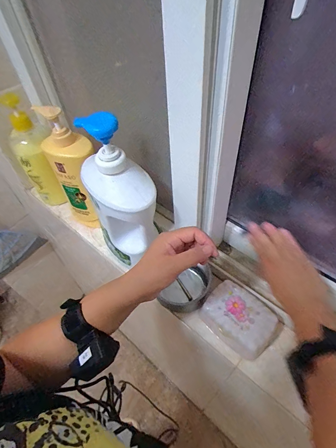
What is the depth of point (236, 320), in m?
0.42
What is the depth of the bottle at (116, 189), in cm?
42.5
